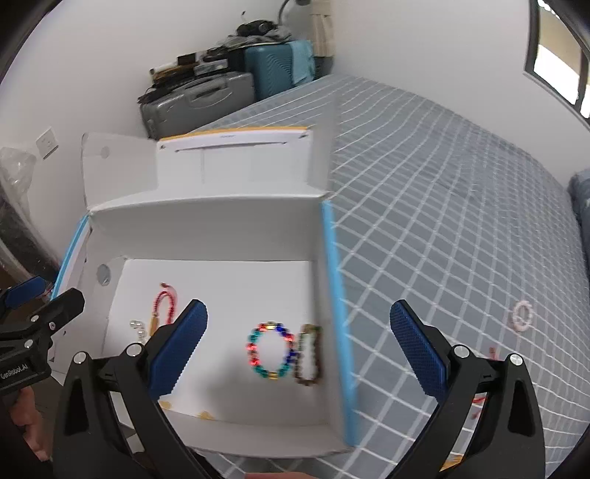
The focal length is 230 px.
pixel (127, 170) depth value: 12in
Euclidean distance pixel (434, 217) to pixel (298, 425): 17in
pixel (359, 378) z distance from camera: 9in
